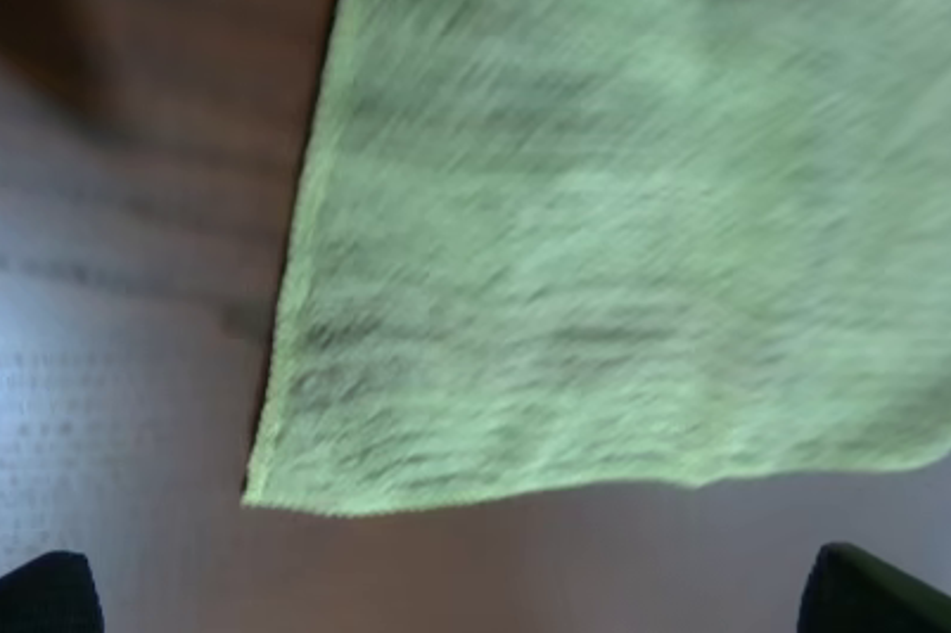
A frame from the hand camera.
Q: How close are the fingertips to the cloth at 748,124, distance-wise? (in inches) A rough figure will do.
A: 5 in
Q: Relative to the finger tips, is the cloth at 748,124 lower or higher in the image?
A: higher
